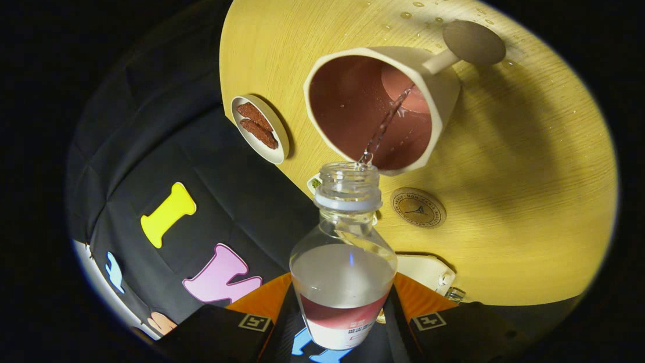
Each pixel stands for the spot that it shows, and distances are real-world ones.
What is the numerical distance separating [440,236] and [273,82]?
0.430m

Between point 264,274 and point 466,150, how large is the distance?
2.144 ft

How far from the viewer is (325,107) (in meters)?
0.115

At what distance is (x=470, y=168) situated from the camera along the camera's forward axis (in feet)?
0.514

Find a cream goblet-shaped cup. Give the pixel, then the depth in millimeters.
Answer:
(386, 109), 148 millimeters

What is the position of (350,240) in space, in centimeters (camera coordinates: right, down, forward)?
(1.4, 3.4, 9.1)

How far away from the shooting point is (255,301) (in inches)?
3.40

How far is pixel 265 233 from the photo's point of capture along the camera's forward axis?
59.6cm

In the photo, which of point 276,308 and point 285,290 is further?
point 285,290

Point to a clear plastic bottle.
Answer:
(344, 269)

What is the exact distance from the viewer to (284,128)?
0.360m

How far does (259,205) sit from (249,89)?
1.413ft

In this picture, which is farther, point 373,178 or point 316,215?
point 316,215

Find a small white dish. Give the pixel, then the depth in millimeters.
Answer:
(259, 128), 407 millimeters

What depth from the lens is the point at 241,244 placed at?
0.567m

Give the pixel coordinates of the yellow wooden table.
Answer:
(519, 182)

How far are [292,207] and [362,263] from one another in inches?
22.73

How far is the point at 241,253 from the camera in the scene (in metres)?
0.556

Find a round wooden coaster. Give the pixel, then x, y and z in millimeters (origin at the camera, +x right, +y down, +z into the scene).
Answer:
(418,207), at (142, 43, 255)

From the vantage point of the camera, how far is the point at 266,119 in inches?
13.96

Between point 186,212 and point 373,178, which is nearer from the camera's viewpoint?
point 373,178

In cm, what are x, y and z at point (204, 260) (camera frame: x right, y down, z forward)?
(-42.9, 30.1, 51.9)
